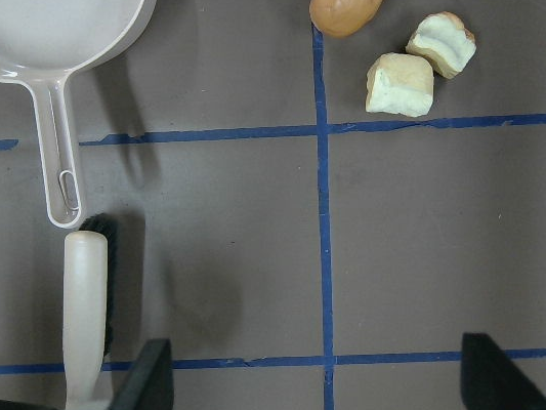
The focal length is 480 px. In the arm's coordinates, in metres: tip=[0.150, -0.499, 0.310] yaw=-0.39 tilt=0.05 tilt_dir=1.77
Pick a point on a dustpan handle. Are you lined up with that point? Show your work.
Dustpan handle: at (55, 126)
Going straight down, the gripper lands at: (300, 212)
Error right in the image ~ -0.203 m
Error up in the image ~ 0.086 m
Image right, in the arm's axes = (cos(yaw), sin(yaw)) = (cos(-0.39), sin(-0.39)) = (0.925, -0.380)
Image up, in the arm's axes = (-sin(yaw), cos(yaw)) = (0.380, 0.925)
Move = error right * image right + error up * image up = -0.203 * (0.925, -0.380) + 0.086 * (0.380, 0.925) = (-0.155, 0.157) m
Target = tip + move = (0.150, -0.499) + (-0.155, 0.157) = (-0.005, -0.342) m
Distance to move = sqrt((-0.155)**2 + 0.157**2) = 0.221 m
Lined up (within 0.02 m)? 0.221 >= 0.02, so no
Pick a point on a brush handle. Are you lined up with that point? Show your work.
Brush handle: at (85, 247)
Going straight down, the gripper lands at: (300, 212)
Error right in the image ~ -0.193 m
Error up in the image ~ -0.021 m
Image right, in the arm's axes = (cos(yaw), sin(yaw)) = (cos(-0.39), sin(-0.39)) = (0.925, -0.380)
Image up, in the arm's axes = (-sin(yaw), cos(yaw)) = (0.380, 0.925)
Move = error right * image right + error up * image up = -0.193 * (0.925, -0.380) + (-0.021) * (0.380, 0.925) = (-0.187, 0.054) m
Target = tip + move = (0.150, -0.499) + (-0.187, 0.054) = (-0.037, -0.445) m
Distance to move = sqrt((-0.187)**2 + 0.054**2) = 0.195 m
Lined up (within 0.02 m)? 0.195 >= 0.02, so no
